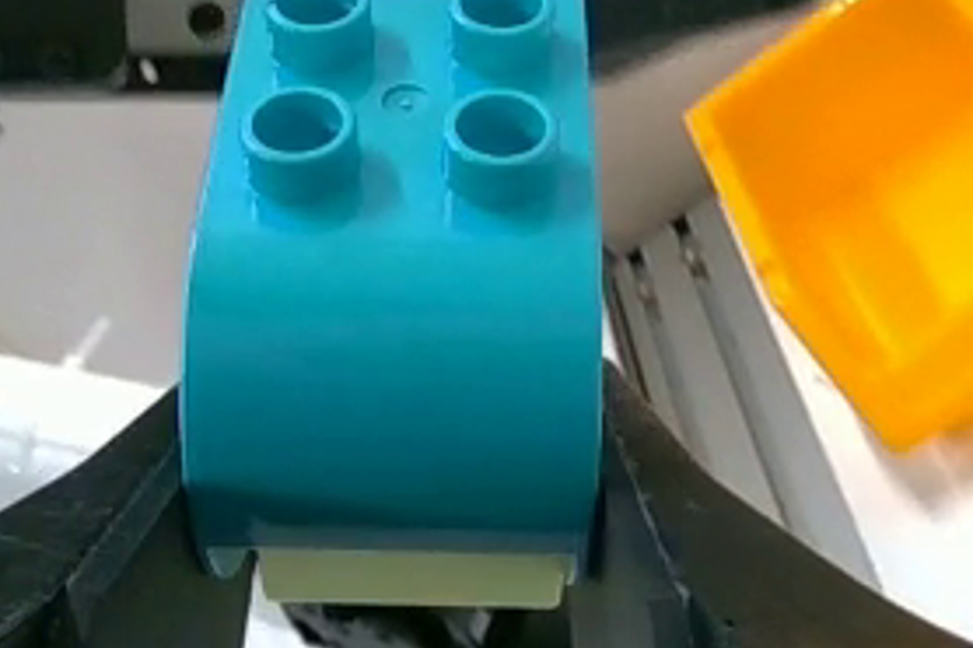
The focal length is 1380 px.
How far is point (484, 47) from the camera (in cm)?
11.6
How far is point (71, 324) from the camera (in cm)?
76.5
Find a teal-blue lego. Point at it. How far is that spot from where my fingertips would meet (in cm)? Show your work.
Where the fingertips would meet: pixel (410, 387), depth ≈ 14.9 cm
Teal-blue lego: pixel (390, 387), depth ≈ 10.2 cm
Ahead = object depth − fingertip depth = 10.2 − 14.9 = -4.7 cm
Right of the fingertips ≈ 0.0 cm
Down from the fingertips ≈ -0.6 cm
Total distance = √(ahead² + right² + down²) = √((-4.7)² + 0.0² + (-0.6)²) = 4.7 cm
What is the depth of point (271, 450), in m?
0.103
